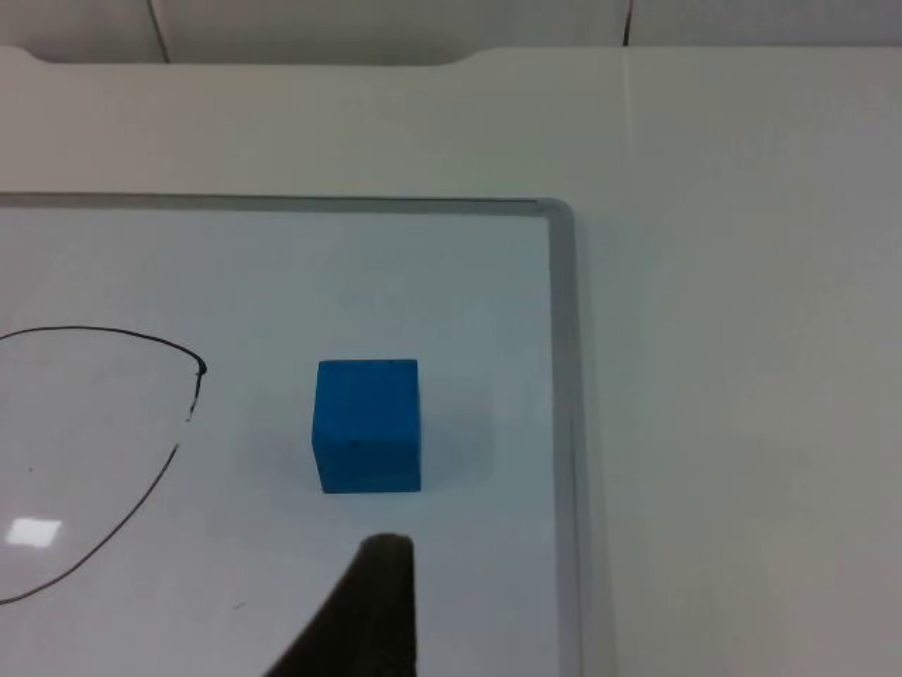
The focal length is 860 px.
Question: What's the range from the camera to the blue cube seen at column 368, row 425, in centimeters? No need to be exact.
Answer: 39

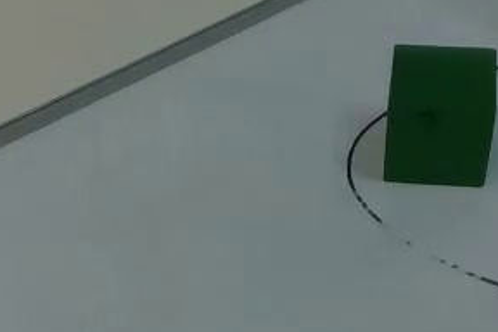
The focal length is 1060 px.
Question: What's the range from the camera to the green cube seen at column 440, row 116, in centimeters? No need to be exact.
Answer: 50

